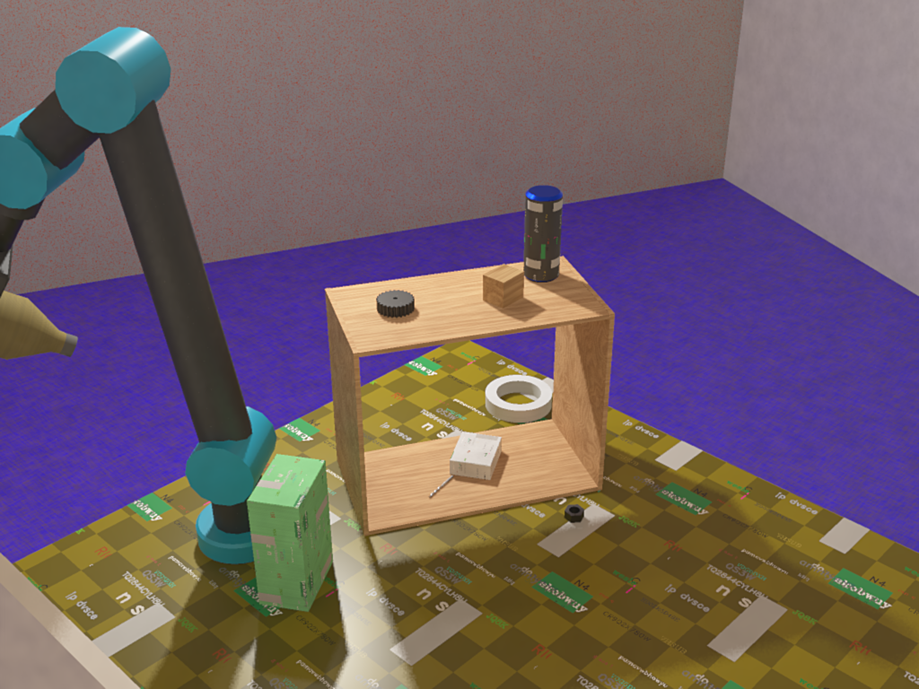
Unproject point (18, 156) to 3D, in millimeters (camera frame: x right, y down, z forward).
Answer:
(-525, -224, 1338)

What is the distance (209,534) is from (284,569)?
0.169 metres

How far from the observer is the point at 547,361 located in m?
3.537

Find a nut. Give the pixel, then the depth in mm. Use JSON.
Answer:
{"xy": [573, 513], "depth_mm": 1636}

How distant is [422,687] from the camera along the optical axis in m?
1.366

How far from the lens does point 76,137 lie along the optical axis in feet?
4.337

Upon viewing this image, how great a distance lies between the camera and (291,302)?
3887 millimetres

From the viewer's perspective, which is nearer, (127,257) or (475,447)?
(475,447)

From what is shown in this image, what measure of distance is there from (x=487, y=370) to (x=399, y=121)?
7.770 feet

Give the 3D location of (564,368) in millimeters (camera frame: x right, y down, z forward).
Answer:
(165, 37, 1765)

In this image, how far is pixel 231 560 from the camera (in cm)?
155.5

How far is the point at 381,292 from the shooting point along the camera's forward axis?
5.176ft

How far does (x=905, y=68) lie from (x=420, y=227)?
1.839 meters

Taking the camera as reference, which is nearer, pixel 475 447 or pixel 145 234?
pixel 145 234

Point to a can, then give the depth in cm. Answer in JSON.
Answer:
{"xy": [542, 233], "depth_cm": 159.8}

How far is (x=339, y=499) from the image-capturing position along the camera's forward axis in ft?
5.544

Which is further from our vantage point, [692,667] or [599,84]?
[599,84]

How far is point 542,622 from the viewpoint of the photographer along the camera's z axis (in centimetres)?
146.3

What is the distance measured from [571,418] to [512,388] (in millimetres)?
196
